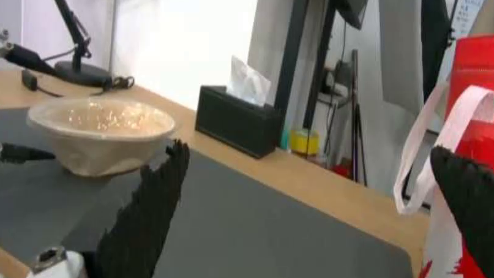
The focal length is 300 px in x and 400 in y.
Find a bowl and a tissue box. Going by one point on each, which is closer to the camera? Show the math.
Bowl: at (100, 136), depth ≈ 42.2 cm
Tissue box: at (249, 127), depth ≈ 75.8 cm
Depths: 42.2 < 75.8
Closer to the camera: bowl
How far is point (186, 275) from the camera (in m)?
0.361
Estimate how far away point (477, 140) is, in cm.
28.0
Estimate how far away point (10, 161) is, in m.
0.388
